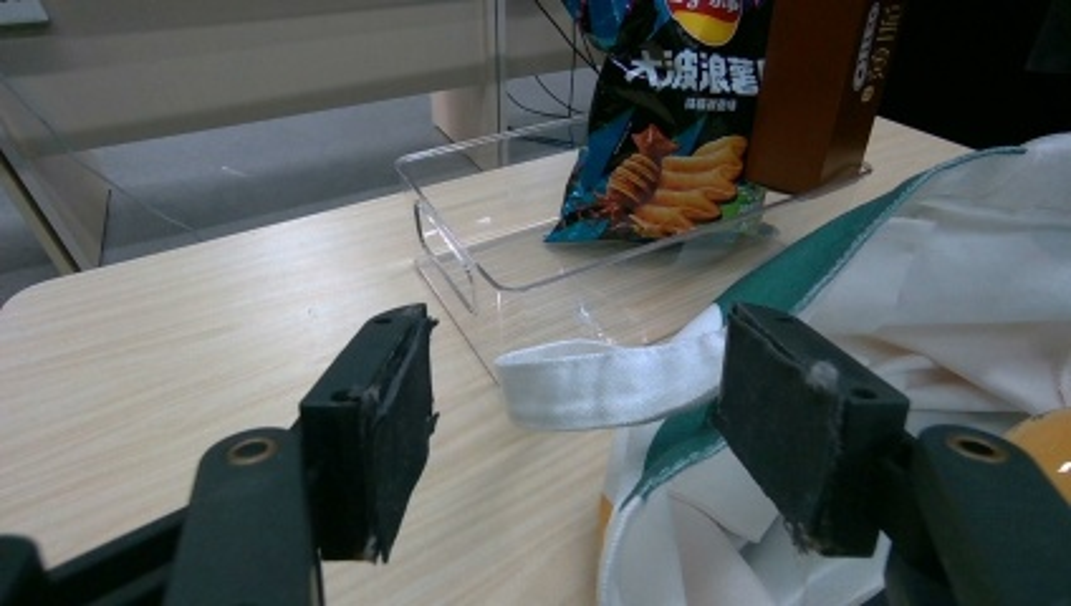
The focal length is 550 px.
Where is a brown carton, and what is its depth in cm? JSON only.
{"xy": [832, 34], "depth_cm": 27.4}
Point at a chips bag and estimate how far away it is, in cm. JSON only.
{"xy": [655, 183], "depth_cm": 34.4}
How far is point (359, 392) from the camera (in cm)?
7.1
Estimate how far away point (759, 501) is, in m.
0.220
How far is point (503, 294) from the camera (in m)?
0.242
